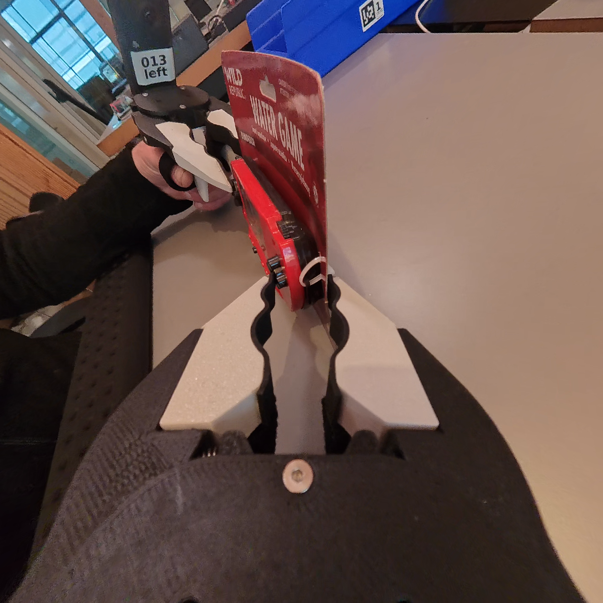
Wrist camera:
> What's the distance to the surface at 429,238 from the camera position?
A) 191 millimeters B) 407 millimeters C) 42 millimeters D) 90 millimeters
A) 191 millimeters
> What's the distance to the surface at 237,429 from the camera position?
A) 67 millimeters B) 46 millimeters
A) 67 millimeters
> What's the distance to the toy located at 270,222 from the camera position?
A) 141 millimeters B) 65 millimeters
A) 141 millimeters
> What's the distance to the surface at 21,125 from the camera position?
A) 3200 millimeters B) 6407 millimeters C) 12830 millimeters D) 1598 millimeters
A) 3200 millimeters
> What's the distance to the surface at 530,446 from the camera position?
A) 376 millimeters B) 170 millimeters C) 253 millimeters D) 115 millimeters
D) 115 millimeters
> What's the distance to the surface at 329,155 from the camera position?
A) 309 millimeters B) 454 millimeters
A) 309 millimeters
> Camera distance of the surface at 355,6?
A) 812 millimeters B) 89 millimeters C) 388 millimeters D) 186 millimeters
C) 388 millimeters
